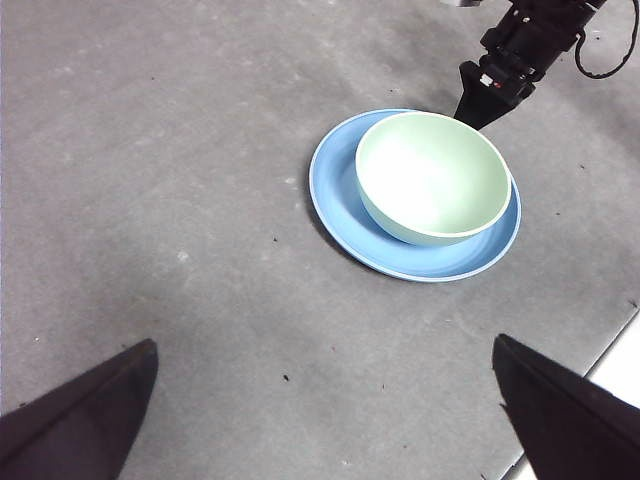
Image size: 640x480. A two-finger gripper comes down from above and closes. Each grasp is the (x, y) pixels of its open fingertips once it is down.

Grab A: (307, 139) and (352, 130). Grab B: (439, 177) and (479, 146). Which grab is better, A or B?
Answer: B

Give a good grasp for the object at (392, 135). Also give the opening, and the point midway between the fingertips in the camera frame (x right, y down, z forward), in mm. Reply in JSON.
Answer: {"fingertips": [[358, 237], [393, 213]], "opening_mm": 42, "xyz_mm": [42, -13, 395]}

